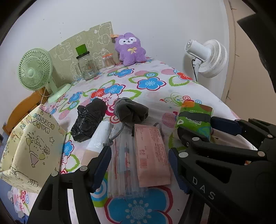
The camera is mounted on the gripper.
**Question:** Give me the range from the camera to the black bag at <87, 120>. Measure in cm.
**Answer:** About 18.5 centimetres.

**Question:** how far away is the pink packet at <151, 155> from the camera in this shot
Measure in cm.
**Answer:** About 12.5 centimetres.

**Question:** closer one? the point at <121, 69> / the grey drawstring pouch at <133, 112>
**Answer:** The grey drawstring pouch at <133, 112>.

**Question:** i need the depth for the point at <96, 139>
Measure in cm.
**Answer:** About 16.6 centimetres.

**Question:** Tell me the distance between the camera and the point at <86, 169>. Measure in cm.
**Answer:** About 7.1 centimetres.

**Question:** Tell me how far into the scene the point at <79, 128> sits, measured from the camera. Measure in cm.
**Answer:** About 17.5 centimetres.

